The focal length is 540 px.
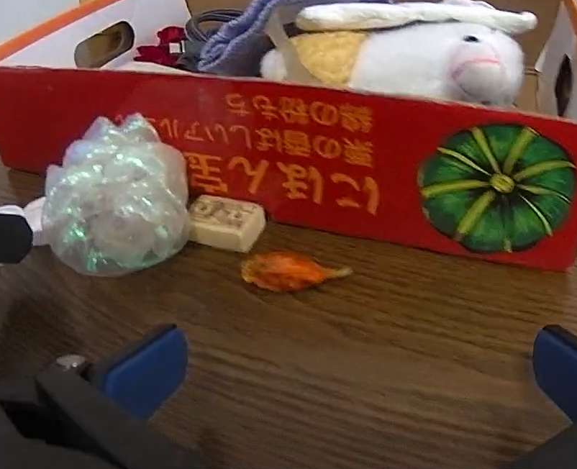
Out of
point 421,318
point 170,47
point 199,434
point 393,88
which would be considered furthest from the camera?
point 170,47

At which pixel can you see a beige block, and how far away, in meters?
(226,221), 0.231 meters

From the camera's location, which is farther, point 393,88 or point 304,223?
point 304,223

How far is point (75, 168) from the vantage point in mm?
201

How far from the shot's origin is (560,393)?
0.11 metres

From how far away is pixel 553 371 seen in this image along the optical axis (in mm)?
115

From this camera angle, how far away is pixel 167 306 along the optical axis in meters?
0.21

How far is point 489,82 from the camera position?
0.20m

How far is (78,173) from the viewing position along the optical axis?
0.20 meters

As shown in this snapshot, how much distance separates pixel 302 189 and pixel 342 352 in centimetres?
7.3

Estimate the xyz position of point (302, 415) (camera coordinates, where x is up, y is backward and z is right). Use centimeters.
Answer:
(-5.8, -16.7, 0.3)

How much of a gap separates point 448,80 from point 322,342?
11.5cm

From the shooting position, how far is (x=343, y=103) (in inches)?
7.46

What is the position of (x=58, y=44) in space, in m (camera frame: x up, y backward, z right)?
(0.124, -0.323, -0.159)

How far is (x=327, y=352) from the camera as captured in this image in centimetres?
18.6

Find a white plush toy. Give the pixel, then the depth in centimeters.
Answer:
[433, 58], 20.9 centimeters

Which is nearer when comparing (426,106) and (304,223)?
(426,106)

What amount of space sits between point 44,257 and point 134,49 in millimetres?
213

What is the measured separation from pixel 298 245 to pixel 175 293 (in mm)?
57
